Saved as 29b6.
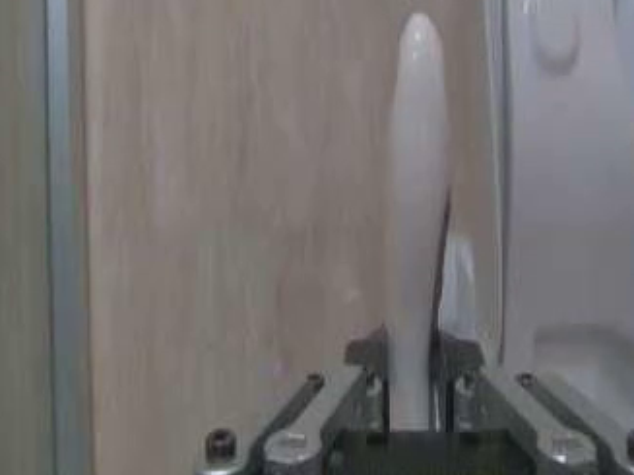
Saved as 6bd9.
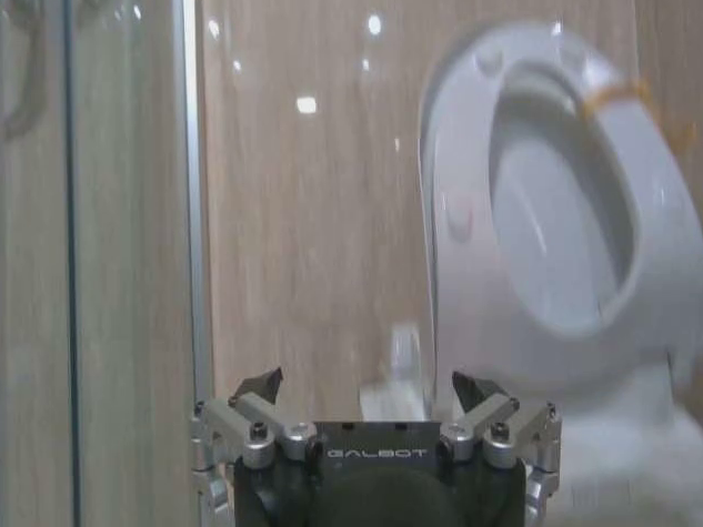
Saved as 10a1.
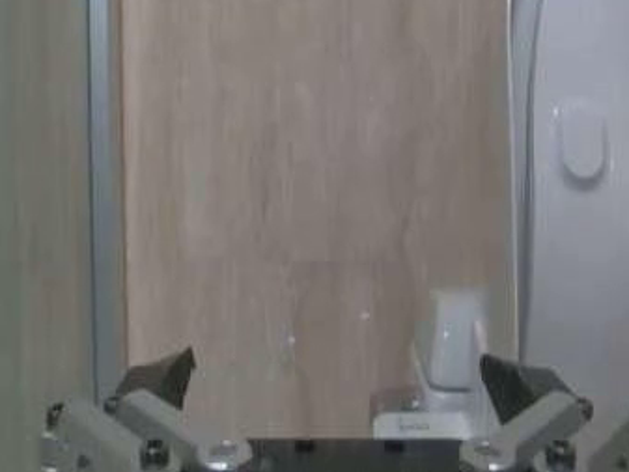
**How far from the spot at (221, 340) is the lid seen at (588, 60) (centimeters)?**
About 48.4 cm apart.

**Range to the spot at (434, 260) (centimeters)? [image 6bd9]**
The spot at (434, 260) sits about 45.9 cm away.

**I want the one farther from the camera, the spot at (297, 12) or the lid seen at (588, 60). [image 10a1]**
It would be the spot at (297, 12).

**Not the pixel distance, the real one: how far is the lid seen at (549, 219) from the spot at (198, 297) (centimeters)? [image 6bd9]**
roughly 65.7 cm

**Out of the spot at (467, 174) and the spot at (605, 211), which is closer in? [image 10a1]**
I'd say the spot at (605, 211).

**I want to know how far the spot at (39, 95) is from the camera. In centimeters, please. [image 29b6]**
Roughly 69.5 cm.

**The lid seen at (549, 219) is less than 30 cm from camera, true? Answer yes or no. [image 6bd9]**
No

